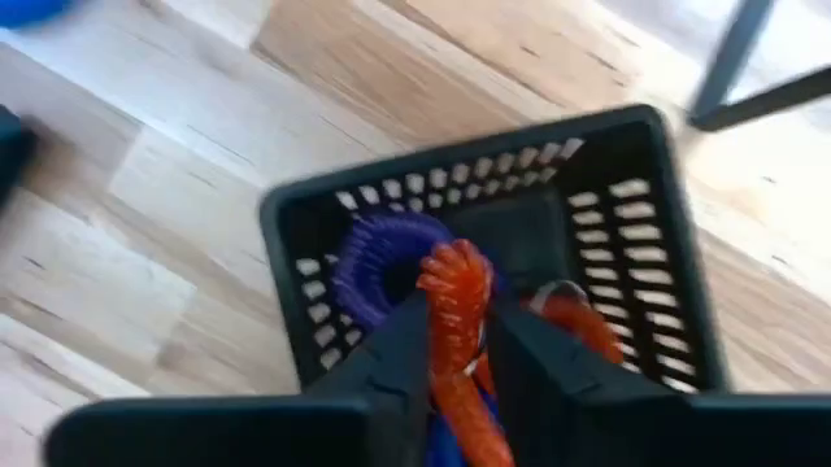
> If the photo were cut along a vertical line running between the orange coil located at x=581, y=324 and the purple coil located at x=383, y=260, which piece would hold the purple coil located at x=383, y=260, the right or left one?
left
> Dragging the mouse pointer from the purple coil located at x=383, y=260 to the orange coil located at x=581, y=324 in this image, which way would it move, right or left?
right
